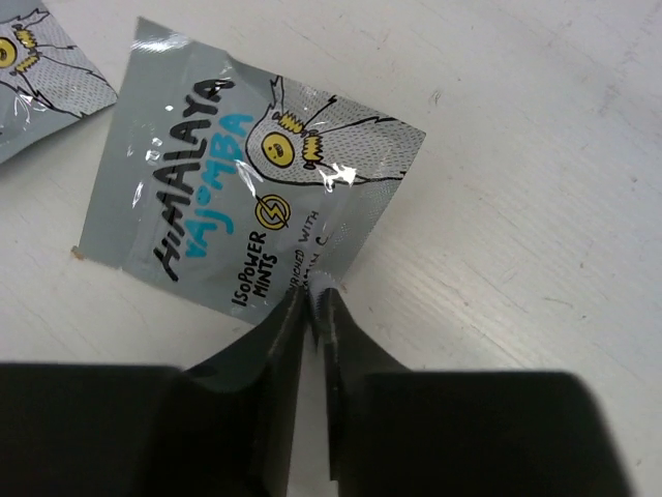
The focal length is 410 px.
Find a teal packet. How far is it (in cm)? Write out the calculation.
Pixel: (244, 178)
Edge pixels: (194, 300), (282, 76)
Span in the image = sqrt((282 - 194)**2 + (300 - 76)**2) = 241 px
True span ~ 8.7 cm
Distance from the camera = focal length * true span / span in the image = 410 * 8.7 / 241 = 14.8 cm
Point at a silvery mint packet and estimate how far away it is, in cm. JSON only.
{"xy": [52, 87], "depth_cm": 15.8}
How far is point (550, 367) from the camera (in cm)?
14.2
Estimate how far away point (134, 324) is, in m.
0.154
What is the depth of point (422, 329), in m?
0.146
